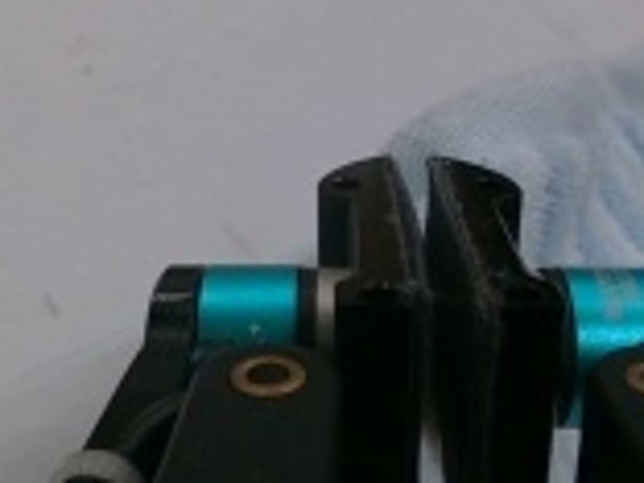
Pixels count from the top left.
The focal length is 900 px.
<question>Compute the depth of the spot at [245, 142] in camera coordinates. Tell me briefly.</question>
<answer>In this image, the depth of the spot at [245, 142] is roughly 8.6 in.</answer>
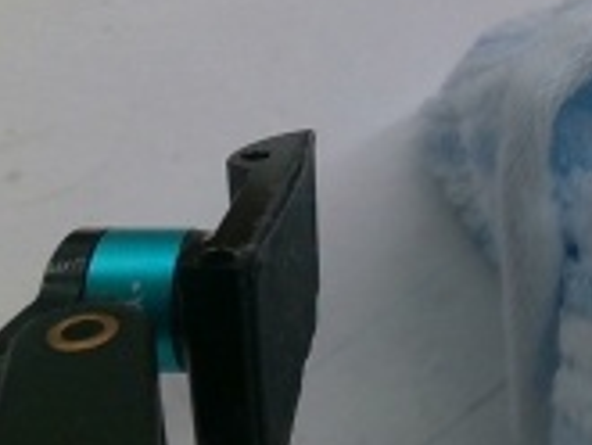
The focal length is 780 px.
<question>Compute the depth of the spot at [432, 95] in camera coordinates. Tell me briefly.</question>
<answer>In this image, the depth of the spot at [432, 95] is roughly 7.3 in.</answer>
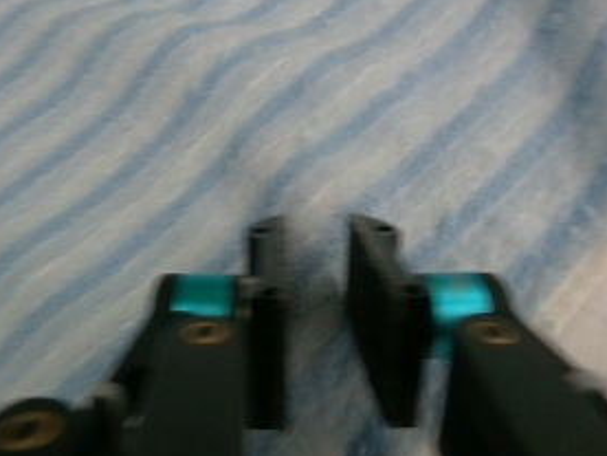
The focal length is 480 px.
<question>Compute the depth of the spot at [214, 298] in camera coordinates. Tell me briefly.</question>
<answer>In this image, the depth of the spot at [214, 298] is roughly 3.0 in.</answer>
